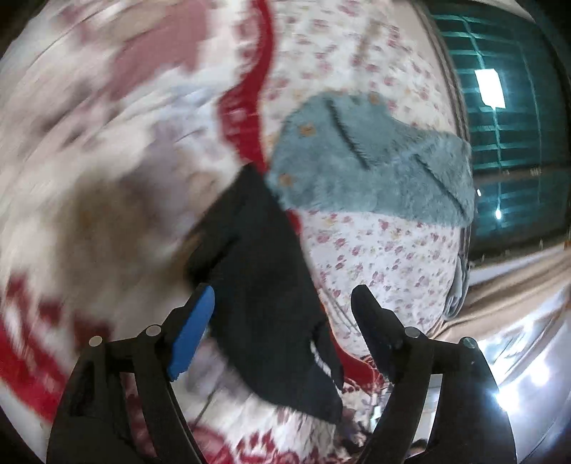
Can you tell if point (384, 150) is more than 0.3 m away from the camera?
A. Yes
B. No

A

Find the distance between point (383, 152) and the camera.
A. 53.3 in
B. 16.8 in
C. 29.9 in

B

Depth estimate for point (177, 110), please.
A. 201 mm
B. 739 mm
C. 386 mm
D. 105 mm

A

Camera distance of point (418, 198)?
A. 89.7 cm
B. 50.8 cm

B

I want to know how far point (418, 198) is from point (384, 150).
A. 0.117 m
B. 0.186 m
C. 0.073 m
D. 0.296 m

B

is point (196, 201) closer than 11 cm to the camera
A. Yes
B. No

B

